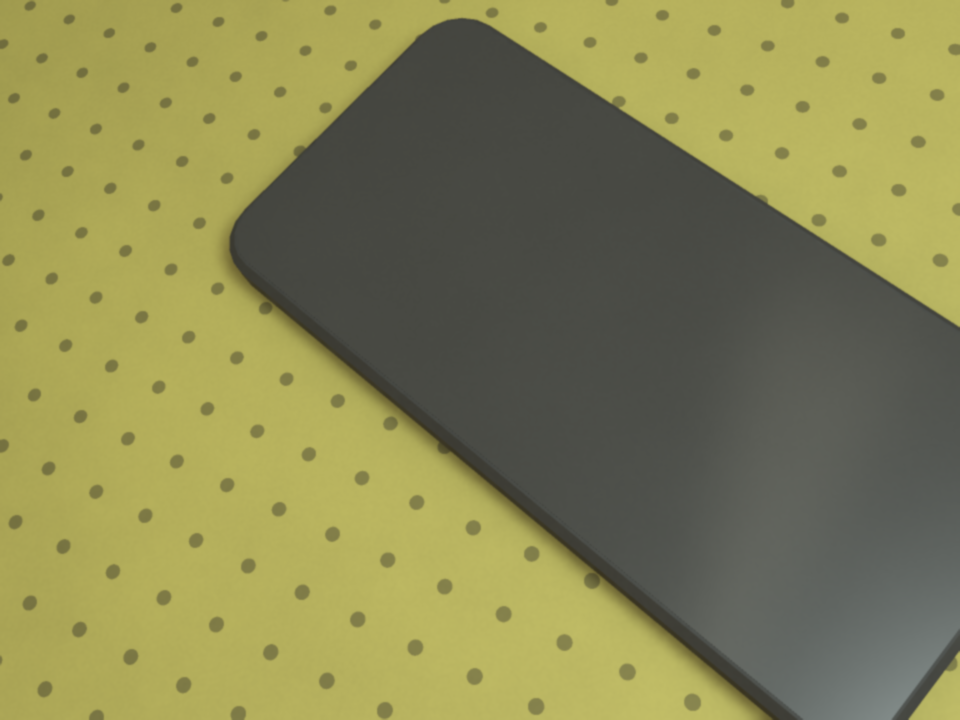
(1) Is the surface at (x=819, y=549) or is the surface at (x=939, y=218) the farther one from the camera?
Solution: The surface at (x=939, y=218)
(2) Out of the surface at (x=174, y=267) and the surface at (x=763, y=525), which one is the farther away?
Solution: The surface at (x=174, y=267)
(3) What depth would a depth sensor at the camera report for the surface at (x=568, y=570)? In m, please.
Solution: ~0.19 metres
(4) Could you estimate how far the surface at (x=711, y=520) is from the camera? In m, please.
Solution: ~0.18 metres
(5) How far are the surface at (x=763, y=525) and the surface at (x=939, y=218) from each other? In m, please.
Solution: ~0.07 metres
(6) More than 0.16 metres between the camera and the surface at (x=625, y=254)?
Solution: Yes
